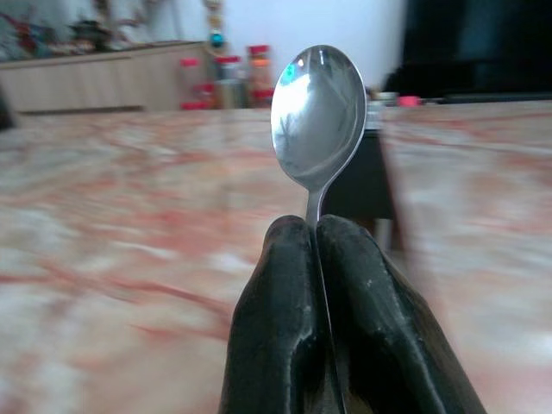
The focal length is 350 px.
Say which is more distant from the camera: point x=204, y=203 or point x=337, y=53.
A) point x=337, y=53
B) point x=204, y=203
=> B
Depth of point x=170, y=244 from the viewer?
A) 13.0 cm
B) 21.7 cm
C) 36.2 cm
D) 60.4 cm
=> C
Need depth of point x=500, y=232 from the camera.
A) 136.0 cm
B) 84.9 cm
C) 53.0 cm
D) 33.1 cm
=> D
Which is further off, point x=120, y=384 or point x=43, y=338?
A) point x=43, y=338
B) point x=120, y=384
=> A
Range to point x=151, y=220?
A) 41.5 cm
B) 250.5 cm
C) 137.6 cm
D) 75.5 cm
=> A
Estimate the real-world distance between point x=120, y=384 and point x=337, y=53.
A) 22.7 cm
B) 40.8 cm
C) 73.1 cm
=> A
